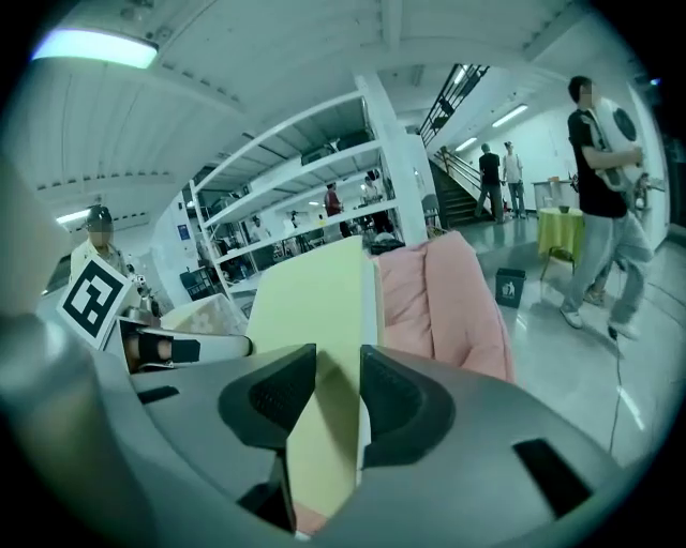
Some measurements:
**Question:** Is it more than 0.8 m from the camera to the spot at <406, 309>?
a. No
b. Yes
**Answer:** a. No

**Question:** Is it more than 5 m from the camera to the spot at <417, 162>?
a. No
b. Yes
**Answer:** a. No

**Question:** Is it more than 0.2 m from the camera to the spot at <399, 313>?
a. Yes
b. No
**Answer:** a. Yes

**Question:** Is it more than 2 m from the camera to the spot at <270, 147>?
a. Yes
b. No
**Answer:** b. No

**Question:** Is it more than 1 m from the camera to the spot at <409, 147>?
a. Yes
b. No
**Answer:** a. Yes

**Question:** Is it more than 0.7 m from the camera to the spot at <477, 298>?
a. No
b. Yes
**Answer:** a. No

